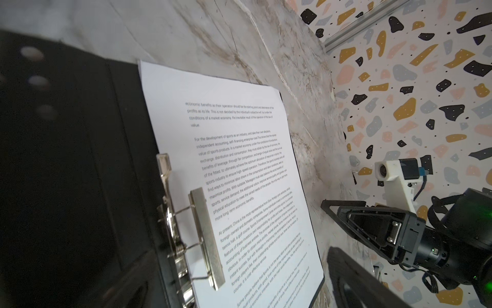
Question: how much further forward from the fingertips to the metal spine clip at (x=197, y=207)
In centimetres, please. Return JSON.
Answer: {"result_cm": 3.6}

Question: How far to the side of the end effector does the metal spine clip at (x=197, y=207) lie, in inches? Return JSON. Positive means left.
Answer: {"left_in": 1.2}

